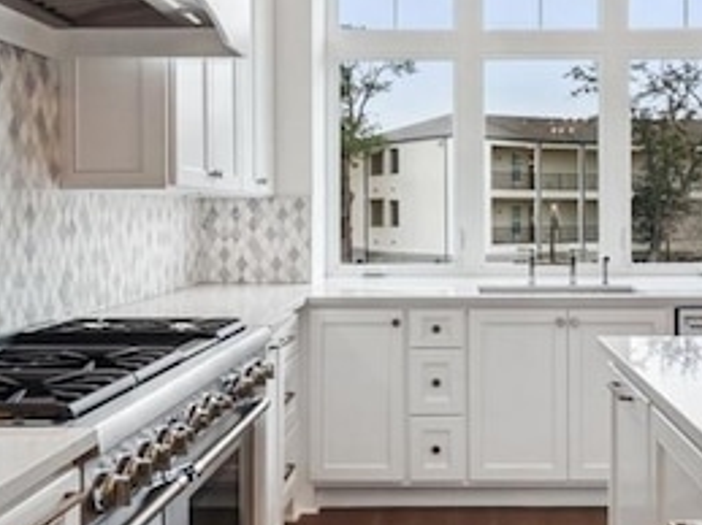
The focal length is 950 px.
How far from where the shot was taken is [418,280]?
456 centimetres

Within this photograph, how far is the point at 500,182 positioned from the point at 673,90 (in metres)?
0.97

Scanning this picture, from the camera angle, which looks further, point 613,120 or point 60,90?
point 613,120

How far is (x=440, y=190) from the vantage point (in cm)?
468

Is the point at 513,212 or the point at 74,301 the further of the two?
the point at 513,212

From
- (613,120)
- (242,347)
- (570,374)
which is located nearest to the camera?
(242,347)

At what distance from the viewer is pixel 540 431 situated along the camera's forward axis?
3.84m

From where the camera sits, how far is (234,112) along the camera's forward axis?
11.7ft

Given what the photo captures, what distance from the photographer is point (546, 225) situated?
4604 mm

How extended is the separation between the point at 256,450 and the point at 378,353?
110cm

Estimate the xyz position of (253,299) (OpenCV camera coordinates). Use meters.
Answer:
(-0.35, 0.13, 3.63)

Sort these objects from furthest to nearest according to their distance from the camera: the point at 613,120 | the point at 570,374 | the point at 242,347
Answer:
1. the point at 613,120
2. the point at 570,374
3. the point at 242,347

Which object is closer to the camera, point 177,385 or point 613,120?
point 177,385

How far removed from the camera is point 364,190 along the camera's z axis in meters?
4.73

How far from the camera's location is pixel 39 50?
2.79 meters

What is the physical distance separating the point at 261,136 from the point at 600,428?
72.5 inches

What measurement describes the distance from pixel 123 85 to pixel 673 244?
2.81 metres

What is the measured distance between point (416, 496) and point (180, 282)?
1356 mm

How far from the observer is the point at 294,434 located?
3819 mm

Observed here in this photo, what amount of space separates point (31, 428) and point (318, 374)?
2369 mm

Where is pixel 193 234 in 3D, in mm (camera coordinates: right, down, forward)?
(-689, -131, 4359)

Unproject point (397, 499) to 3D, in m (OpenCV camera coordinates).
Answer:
(0.20, 0.99, 4.02)

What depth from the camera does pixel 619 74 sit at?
4537mm
